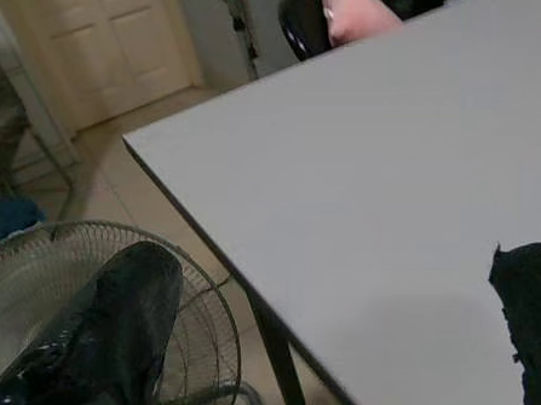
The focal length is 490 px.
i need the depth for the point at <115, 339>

7.3cm

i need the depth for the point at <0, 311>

71.0cm

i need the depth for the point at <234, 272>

31.2cm

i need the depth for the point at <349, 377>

21.2cm

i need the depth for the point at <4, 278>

71.3cm

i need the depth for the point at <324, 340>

23.5cm

